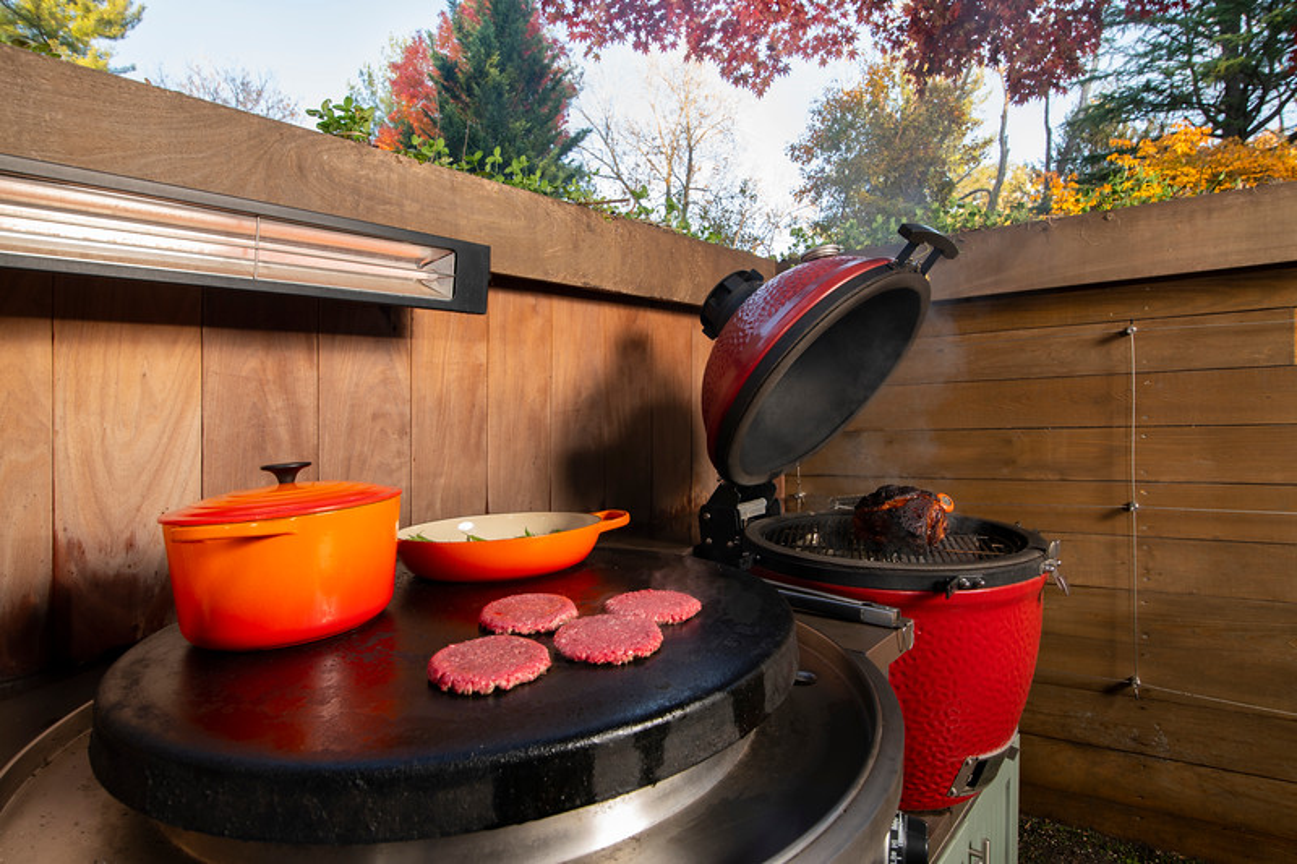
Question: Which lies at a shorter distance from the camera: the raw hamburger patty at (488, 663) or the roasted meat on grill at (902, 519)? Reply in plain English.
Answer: Between the roasted meat on grill at (902, 519) and the raw hamburger patty at (488, 663), the nearer to the camera turns out to be the raw hamburger patty.

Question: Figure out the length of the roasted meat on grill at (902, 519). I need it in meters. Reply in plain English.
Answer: The overall length of the roasted meat on grill at (902, 519) works out to 0.201 meters.

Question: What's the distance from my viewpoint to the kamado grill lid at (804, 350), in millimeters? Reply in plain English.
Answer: In this image, the depth of the kamado grill lid at (804, 350) is roughly 1308 millimeters.

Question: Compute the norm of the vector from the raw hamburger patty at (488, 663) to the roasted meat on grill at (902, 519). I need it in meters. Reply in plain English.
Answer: Measured point to point, the raw hamburger patty at (488, 663) and the roasted meat on grill at (902, 519) are 0.970 meters apart.

